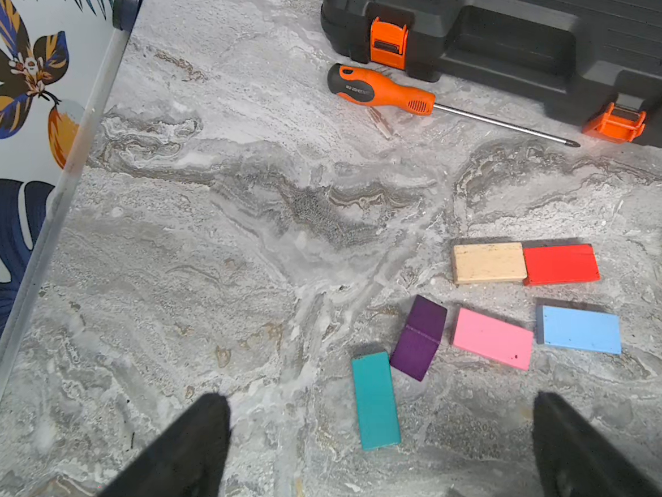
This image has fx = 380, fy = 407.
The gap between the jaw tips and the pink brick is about 23.0cm.
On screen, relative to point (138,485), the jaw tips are higher.
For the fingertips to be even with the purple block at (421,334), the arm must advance 15.5cm.
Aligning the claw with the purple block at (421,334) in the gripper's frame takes 3.1cm to the right and 12.9cm down.
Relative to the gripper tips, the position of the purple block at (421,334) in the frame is higher.
